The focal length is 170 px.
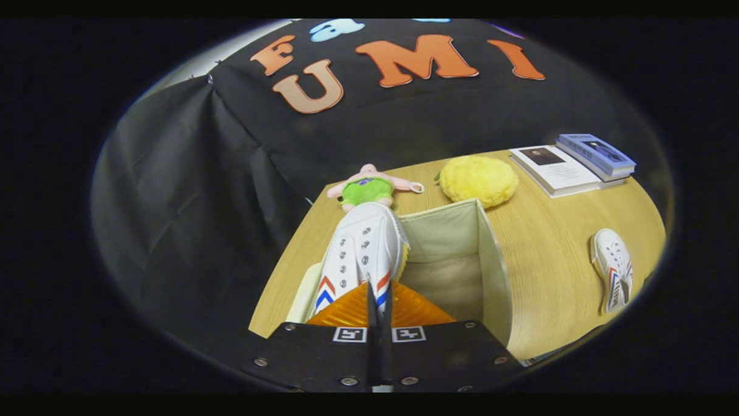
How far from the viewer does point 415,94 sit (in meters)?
0.402

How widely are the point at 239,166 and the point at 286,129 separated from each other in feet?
0.742

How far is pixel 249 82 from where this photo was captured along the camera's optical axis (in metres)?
0.371

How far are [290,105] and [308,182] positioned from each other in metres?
0.323

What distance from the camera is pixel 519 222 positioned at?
0.730 feet

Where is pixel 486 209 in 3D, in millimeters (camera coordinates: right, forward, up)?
(230, 275, -7)

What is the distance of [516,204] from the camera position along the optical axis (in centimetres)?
24.6

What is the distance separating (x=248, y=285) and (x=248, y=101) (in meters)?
0.677

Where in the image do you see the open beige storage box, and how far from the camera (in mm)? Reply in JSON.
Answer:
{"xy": [491, 261], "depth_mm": 145}

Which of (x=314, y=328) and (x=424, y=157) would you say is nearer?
(x=314, y=328)

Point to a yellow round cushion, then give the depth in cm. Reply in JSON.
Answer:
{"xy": [477, 179], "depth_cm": 24.5}

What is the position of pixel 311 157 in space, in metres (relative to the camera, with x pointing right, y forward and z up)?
(-0.229, 0.604, 0.193)

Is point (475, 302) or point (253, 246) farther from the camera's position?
point (253, 246)

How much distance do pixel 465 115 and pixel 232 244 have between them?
878mm

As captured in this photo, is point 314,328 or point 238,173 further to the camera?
point 238,173

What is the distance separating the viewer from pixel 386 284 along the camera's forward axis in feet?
0.388

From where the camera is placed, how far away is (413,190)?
39.2 cm

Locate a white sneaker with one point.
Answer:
(360,255)

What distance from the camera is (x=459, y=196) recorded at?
271mm

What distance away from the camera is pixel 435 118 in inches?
17.37
